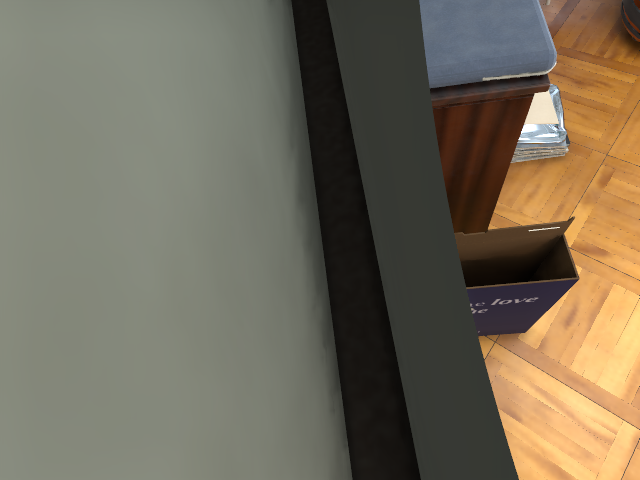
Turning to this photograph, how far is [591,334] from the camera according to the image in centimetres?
125.0

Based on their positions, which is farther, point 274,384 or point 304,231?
point 304,231

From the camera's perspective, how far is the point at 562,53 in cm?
176.7

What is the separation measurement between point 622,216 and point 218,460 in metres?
1.55

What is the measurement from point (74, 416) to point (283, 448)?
1.464 feet

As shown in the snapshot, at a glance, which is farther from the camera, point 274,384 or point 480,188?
point 480,188

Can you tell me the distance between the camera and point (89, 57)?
1.074ft

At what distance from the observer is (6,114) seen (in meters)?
0.24

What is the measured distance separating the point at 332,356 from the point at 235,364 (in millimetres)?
827

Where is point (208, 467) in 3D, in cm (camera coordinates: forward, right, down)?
(38.8, -10.8, 22.0)

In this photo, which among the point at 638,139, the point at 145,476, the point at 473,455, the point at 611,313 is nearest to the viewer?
the point at 473,455

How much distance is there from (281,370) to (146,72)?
49.9 cm

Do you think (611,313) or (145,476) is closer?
(145,476)

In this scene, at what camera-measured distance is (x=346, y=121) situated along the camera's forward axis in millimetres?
1845

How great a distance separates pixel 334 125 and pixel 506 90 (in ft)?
3.64

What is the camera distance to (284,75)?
1448 millimetres

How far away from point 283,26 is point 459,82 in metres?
1.16

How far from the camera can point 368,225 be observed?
1581 millimetres

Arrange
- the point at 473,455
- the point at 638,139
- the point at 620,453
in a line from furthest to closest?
the point at 638,139, the point at 620,453, the point at 473,455

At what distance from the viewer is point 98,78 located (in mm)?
334

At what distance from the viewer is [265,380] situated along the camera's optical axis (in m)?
0.60

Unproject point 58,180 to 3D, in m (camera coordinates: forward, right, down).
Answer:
(0.268, -0.174, -0.040)

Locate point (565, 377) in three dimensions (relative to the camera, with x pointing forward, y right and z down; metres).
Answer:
(1.212, 0.741, 0.415)
